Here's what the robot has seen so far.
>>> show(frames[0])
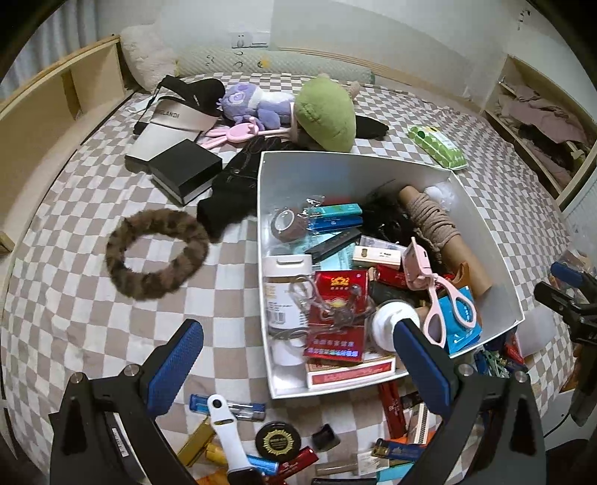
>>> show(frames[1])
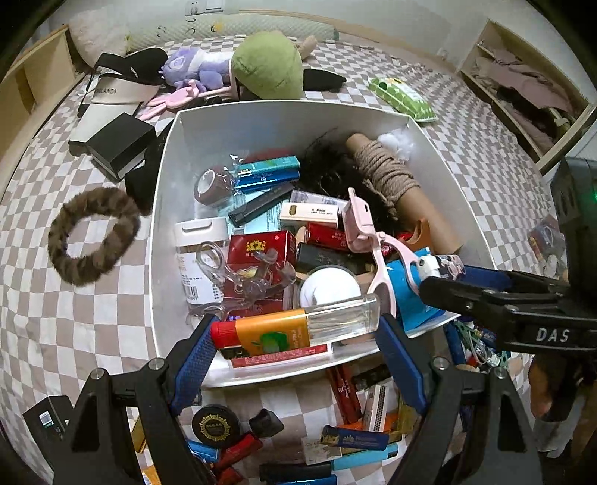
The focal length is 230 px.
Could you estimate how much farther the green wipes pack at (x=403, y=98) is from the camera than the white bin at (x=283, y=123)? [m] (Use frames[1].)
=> 0.181 metres.
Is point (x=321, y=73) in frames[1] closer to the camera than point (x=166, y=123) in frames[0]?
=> No.
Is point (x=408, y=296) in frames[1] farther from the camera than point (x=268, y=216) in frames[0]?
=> No.
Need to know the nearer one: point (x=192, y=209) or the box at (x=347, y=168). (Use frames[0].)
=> The box at (x=347, y=168).
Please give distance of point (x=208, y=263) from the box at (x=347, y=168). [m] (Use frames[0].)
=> 0.235 metres.
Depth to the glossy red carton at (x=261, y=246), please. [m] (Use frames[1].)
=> 0.186 metres.
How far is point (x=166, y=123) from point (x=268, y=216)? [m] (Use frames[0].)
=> 0.330 metres.
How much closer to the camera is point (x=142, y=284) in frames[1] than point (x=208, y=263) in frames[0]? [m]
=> 0.076 metres.
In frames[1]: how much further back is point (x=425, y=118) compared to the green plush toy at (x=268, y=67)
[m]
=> 0.166 metres.
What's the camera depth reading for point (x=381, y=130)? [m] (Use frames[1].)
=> 0.273 metres.
